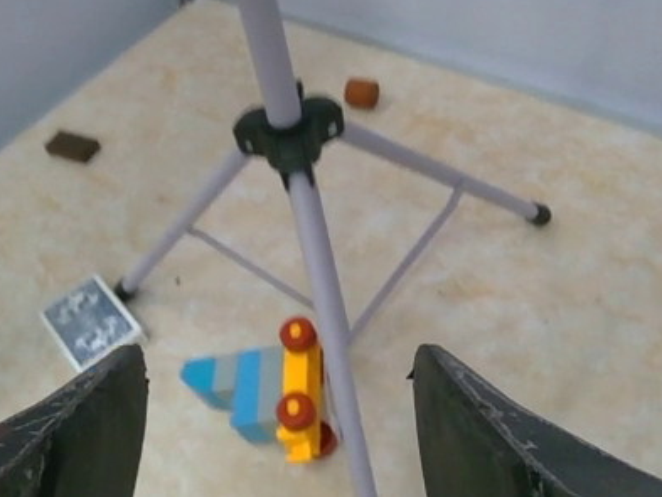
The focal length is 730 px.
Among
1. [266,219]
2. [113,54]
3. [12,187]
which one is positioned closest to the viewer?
[266,219]

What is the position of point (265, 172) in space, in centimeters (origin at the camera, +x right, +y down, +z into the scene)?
(-6.9, -7.8, 75.4)

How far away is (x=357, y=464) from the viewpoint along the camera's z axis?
1.394ft

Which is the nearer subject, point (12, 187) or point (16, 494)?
point (16, 494)

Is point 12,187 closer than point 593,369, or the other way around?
point 593,369

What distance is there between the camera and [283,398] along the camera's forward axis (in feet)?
1.692

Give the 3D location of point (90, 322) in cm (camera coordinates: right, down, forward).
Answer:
(-21.5, 6.6, 63.8)

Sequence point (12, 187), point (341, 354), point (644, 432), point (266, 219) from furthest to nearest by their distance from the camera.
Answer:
point (12, 187)
point (266, 219)
point (644, 432)
point (341, 354)

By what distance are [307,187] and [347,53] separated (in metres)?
0.512

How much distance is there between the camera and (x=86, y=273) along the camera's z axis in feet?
2.295

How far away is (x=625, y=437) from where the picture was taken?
524mm

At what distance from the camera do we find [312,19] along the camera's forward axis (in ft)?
3.075

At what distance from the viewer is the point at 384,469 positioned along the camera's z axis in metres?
0.533

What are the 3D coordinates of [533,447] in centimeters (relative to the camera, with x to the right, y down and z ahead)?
(2.5, 2.5, 9.2)

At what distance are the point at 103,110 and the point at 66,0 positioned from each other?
0.161m

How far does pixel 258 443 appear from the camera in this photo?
0.559 metres

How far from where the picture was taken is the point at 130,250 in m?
0.711

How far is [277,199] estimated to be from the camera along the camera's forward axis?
0.726 meters

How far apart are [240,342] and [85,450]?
525 mm

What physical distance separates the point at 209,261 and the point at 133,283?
7.8 centimetres

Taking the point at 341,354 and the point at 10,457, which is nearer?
the point at 10,457

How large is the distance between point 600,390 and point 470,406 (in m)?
0.486

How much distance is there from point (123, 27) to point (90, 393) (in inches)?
38.31
